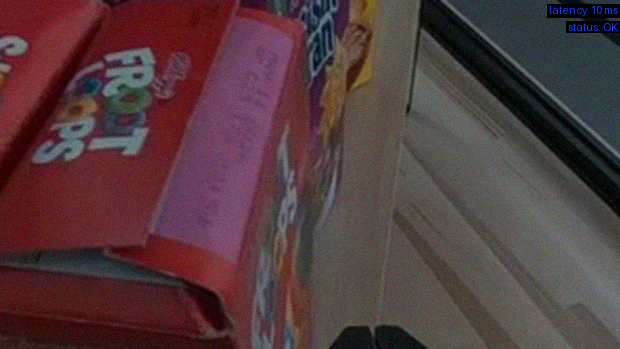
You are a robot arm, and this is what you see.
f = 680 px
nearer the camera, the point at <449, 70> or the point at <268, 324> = point at <268, 324>
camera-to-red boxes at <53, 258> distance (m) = 0.090
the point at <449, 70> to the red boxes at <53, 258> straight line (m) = 0.525
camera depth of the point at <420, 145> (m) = 0.515
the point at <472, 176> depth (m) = 0.491
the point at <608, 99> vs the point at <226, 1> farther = point at <608, 99>
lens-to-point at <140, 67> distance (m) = 0.114
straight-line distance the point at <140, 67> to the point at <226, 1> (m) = 0.024
